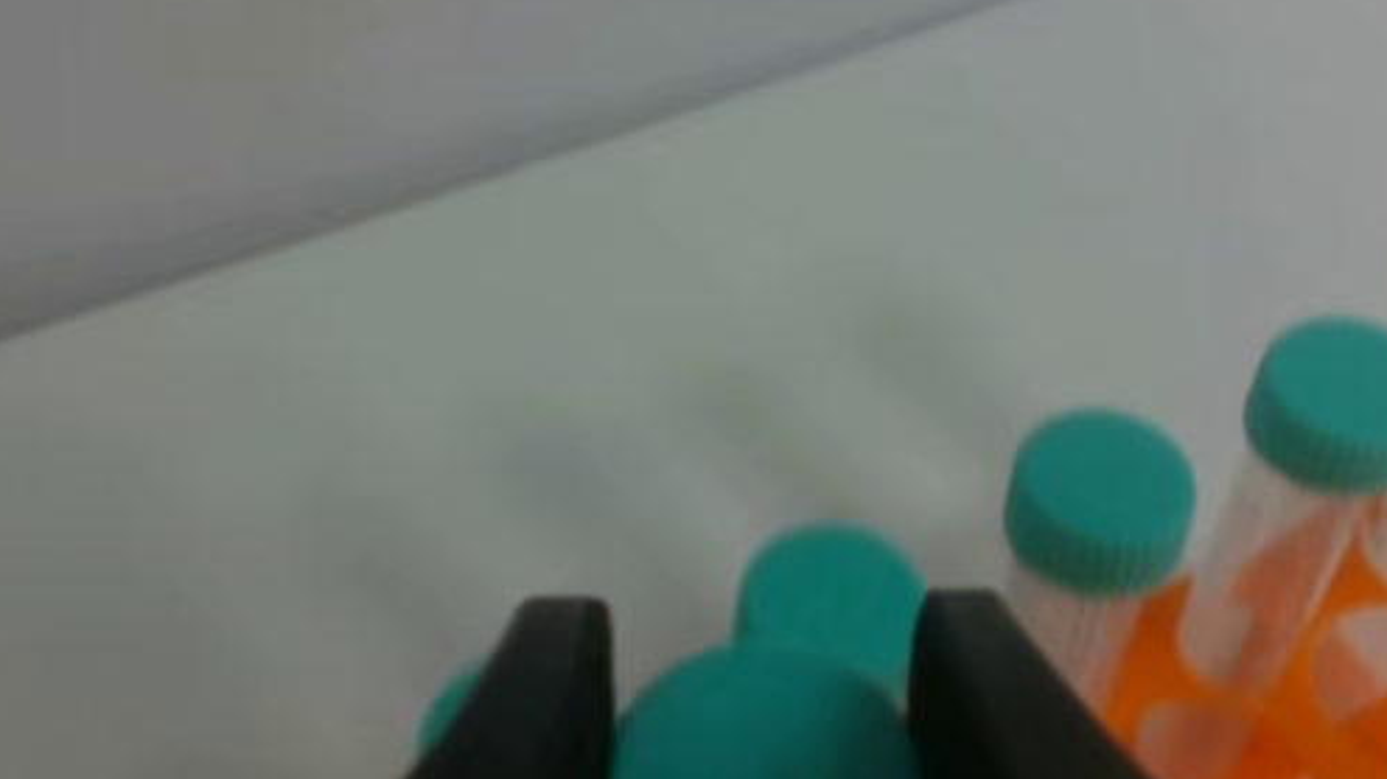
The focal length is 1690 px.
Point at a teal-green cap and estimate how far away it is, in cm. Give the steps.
Pixel: (1340, 404)
Edge pixels: (1312, 485), (1373, 322)
Size in the image = √((1373 - 1312)² + (485 - 322)²) = 174 px
Actual size ≈ 2.1 cm
Distance = focal length × actual size / size in the image = 1690 × 2.1 / 174 = 20.4 cm
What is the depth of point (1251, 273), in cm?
36.4
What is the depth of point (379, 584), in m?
0.305
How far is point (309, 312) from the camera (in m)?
0.349
